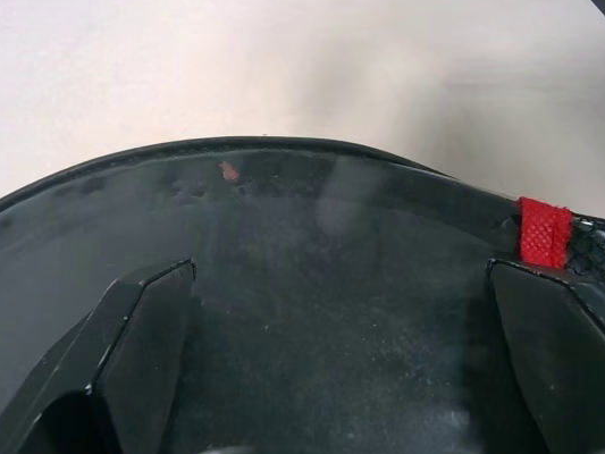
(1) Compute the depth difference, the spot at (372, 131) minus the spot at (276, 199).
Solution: 54 millimetres
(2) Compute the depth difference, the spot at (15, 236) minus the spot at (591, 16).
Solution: -139 millimetres
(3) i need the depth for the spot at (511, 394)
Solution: 91 millimetres
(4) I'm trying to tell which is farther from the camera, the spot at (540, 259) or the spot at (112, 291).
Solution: the spot at (540, 259)
